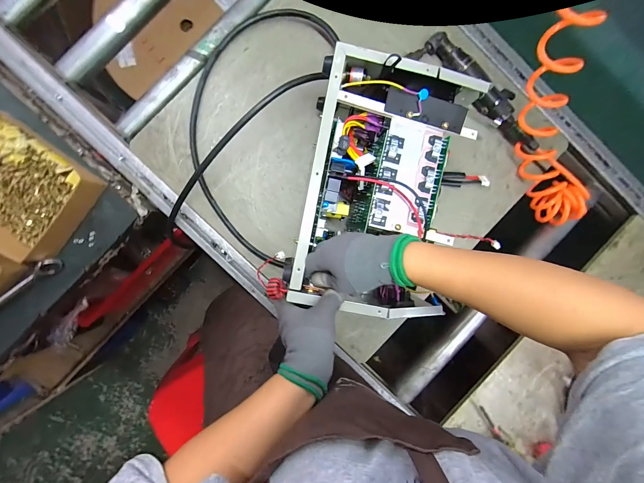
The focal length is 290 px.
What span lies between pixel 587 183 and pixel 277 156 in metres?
0.633

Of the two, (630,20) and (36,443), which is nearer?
(630,20)

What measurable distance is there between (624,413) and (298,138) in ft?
1.708

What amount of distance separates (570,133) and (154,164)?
0.795 meters

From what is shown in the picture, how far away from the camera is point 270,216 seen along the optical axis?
535mm

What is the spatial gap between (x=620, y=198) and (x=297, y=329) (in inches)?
27.58

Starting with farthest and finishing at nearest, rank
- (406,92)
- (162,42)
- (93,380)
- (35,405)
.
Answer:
(93,380), (35,405), (162,42), (406,92)

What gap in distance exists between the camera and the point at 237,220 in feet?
1.752

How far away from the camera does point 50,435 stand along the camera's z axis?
1.263m

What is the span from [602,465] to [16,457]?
201.9 centimetres

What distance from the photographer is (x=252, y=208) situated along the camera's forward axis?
1.758ft

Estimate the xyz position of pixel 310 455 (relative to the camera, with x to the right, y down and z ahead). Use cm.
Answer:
(-0.8, 15.9, 21.3)

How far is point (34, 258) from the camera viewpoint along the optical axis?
46.2 cm

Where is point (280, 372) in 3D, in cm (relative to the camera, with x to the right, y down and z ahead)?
(-4.8, 15.0, 32.8)

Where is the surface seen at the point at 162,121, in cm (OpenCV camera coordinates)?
(-29.1, -22.0, 52.3)

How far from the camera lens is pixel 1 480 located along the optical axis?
1248 millimetres

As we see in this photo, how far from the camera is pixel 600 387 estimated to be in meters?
0.194

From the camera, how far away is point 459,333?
1.888 feet

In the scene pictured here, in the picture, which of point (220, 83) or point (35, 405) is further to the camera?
point (35, 405)

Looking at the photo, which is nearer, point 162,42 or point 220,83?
point 220,83

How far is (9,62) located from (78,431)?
1.483m

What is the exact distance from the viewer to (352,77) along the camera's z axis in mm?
409

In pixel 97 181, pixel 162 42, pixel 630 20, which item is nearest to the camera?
pixel 97 181
